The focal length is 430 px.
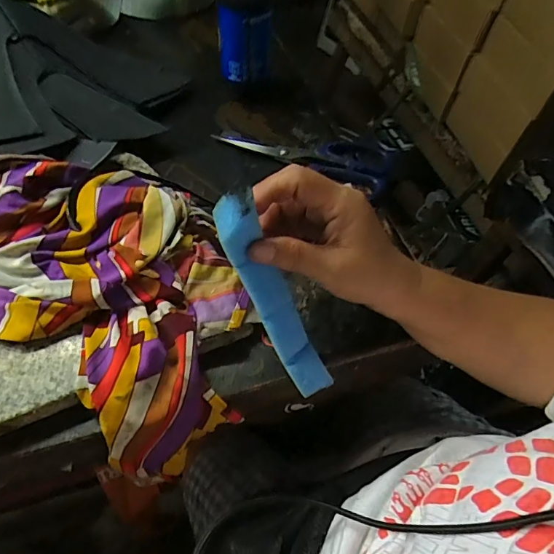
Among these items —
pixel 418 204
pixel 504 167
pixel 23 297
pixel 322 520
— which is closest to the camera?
pixel 23 297

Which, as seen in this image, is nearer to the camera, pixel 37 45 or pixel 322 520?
pixel 322 520

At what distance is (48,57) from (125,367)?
15.07 inches

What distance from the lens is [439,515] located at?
0.845ft

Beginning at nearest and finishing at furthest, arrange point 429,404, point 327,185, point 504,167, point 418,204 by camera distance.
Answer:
point 327,185, point 429,404, point 504,167, point 418,204

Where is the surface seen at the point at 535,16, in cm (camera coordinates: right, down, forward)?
(42.4, -42.1, 78.1)

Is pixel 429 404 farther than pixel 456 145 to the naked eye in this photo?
No

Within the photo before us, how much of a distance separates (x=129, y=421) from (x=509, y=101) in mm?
967

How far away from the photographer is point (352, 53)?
51.47 inches

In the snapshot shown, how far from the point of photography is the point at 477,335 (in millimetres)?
319

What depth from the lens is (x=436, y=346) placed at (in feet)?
1.085

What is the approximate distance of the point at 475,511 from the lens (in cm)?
24.1

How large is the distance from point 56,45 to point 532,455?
587 millimetres

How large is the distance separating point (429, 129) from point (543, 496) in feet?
3.099

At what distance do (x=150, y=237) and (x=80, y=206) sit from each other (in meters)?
0.067

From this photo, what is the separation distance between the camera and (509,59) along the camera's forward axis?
2.783 feet

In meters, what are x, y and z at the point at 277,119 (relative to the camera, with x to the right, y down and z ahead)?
(-0.001, -0.176, 0.516)

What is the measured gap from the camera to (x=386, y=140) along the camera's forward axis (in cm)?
117.2

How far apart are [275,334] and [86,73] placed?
390mm

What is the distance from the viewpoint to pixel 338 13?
4.355ft

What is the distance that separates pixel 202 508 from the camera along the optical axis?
465mm

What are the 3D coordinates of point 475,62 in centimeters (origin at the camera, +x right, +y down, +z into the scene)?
(36.2, -38.3, 85.1)
